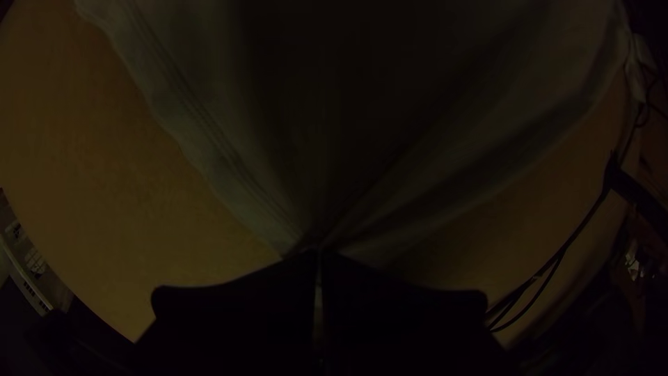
How far is the shirt at column 229, row 160 from me, looking through this camera in inches? Just the number. Answer: 3.5
Out of point column 165, row 275 and point column 321, row 170, which is closer in? Answer: point column 321, row 170
Find the real distance, not the image one, between point column 165, row 275 and the shirt at column 229, row 160. (Unit: inches) Just the number. Answer: 4.1
Depth of point column 377, row 179 from the viewer in inches? Just the number. Answer: 3.7
what depth is point column 138, row 179 at
(Unit: inches) Just the number. Answer: 3.9
